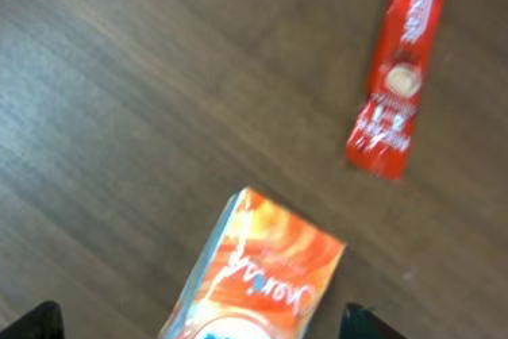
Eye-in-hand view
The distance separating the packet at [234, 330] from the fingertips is 3.3 inches.
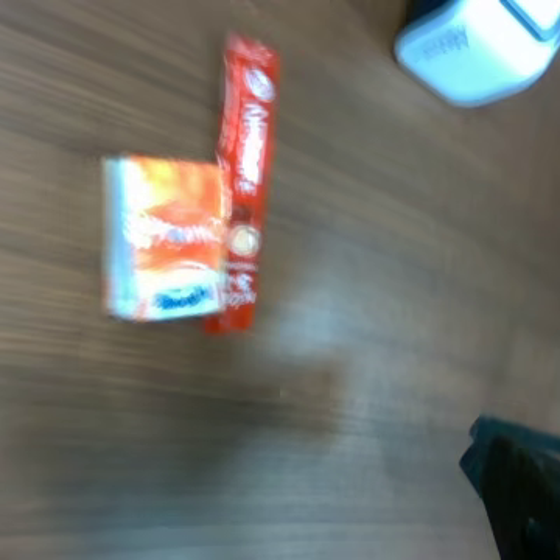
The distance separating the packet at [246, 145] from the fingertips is 8.1 inches.
